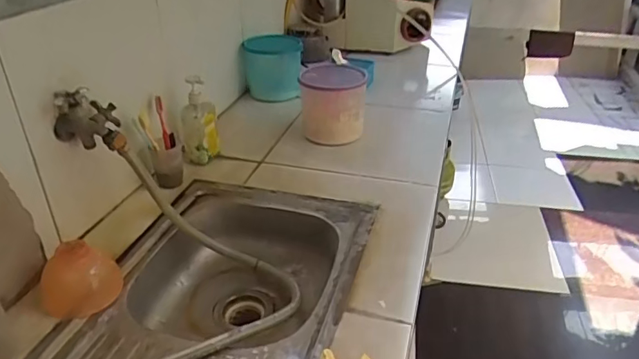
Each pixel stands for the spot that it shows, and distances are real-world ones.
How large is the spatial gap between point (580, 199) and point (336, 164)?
1.693m

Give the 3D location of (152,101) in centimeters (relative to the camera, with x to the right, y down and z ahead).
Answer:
(-34.9, -16.2, 106.5)

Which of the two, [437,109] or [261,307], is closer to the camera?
[261,307]

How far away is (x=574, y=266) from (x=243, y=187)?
1647mm

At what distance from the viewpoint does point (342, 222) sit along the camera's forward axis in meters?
0.986

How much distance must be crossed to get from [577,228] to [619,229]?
0.584 feet

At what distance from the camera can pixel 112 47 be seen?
1.248m

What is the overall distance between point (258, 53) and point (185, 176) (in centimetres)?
49.7

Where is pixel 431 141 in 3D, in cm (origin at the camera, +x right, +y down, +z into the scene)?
(31.3, -10.7, 142.9)

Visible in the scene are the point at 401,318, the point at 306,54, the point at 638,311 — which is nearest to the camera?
the point at 401,318

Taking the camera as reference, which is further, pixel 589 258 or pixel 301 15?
pixel 589 258

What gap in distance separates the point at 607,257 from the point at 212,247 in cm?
195.5

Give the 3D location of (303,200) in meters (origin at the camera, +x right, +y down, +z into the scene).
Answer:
(-0.032, 0.043, 1.039)

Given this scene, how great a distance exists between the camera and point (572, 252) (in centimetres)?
215.4

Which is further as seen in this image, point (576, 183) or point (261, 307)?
point (576, 183)

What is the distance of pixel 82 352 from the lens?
2.342 ft

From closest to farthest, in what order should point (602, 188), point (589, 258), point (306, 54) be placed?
point (306, 54), point (589, 258), point (602, 188)

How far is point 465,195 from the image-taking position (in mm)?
2540

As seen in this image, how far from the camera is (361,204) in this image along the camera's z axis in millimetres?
1011

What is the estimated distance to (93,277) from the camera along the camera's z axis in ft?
2.585

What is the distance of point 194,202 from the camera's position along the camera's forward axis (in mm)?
1038

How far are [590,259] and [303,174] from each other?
5.176ft

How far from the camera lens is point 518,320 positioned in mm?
1815
